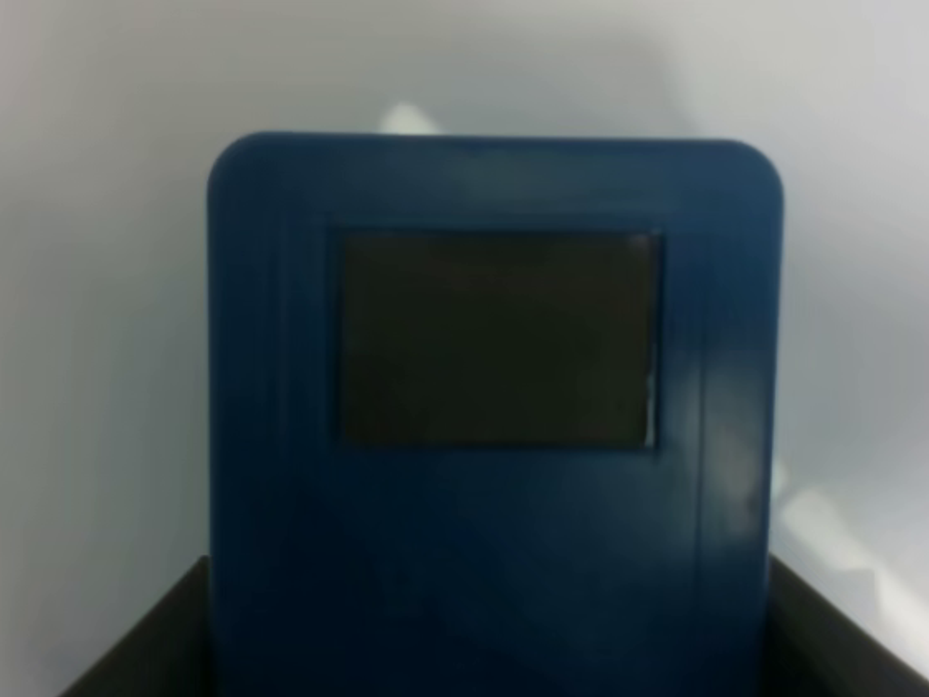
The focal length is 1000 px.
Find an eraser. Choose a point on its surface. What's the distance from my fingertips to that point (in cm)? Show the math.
Where the fingertips would meet: pixel (475, 648), depth ≈ 12.0 cm
Eraser: pixel (491, 461), depth ≈ 9.7 cm
Forward = object depth - fingertip depth = 9.7 - 12.0 = -2.3 cm
Right of the fingertips ≈ 0.1 cm
Down from the fingertips ≈ -2.4 cm
Straight-line distance = sqrt(forward^2 + right^2 + down^2) = sqrt((-2.3)^2 + 0.1^2 + (-2.4)^2) = 3.3 cm
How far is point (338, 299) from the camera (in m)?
0.10
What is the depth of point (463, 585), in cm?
9.8
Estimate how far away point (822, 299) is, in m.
0.15
